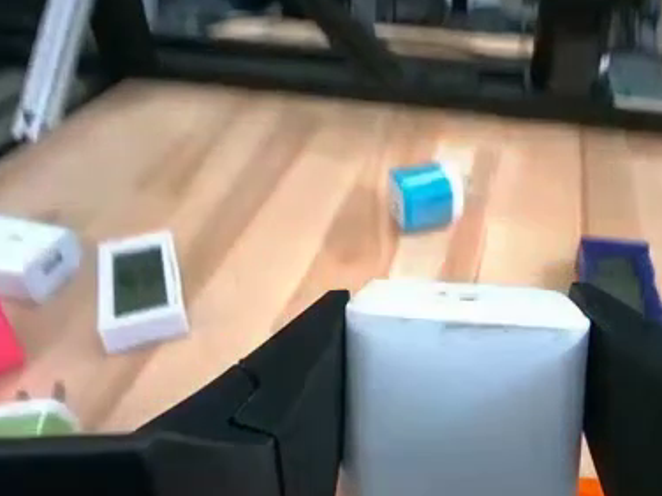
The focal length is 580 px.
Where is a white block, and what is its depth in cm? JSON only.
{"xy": [467, 403], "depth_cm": 9.1}
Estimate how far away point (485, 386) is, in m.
0.090
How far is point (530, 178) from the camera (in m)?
0.369
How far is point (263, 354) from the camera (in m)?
0.078
